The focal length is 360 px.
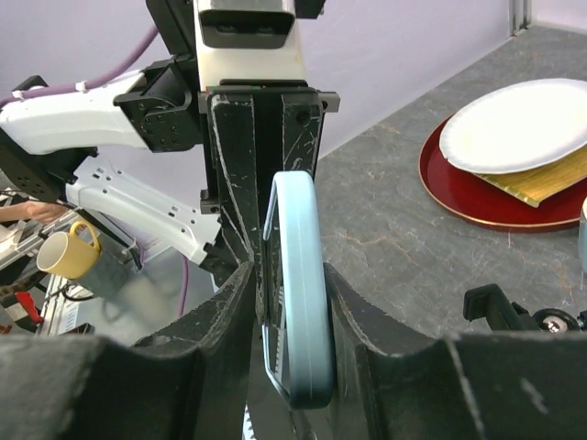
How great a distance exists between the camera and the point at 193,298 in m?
0.67

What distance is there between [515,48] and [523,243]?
1.614 ft

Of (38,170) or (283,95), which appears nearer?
(283,95)

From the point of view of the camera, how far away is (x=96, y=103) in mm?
319

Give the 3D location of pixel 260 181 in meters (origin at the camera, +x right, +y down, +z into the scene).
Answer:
(-0.017, -0.022, 0.199)

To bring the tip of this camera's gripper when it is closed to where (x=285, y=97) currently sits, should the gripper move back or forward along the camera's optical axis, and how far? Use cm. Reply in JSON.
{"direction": "forward", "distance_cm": 3.8}

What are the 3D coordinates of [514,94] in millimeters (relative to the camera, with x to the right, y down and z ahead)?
(350, -199, 559)

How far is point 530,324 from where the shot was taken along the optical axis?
0.772ft

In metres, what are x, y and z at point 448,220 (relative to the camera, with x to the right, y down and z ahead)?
(0.234, -0.001, 0.532)

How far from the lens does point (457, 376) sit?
0.03m

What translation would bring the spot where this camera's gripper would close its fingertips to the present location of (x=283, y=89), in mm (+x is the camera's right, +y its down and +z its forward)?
(-2, -90, 40)

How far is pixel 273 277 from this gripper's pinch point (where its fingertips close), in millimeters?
49

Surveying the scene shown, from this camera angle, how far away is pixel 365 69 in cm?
76.7

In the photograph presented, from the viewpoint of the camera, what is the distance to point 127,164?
72.5cm

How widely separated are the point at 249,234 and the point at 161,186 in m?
0.64

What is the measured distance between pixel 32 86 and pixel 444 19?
765 millimetres

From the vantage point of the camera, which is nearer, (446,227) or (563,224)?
(563,224)

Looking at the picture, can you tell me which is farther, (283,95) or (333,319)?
(283,95)

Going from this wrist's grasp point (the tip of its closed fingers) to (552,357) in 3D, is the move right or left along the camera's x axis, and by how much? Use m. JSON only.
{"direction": "right", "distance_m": 0.027}

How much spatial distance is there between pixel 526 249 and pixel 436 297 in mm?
129

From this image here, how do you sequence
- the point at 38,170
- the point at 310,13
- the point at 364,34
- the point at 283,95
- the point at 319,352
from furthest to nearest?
the point at 364,34 > the point at 38,170 > the point at 283,95 > the point at 310,13 > the point at 319,352

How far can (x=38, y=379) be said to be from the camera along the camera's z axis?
0.106ft

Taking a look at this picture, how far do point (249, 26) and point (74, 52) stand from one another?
58.1cm

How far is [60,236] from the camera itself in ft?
2.30

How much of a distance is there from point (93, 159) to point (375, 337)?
481 mm

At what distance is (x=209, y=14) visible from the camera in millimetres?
150

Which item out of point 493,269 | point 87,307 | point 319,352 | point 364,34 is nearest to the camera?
point 319,352
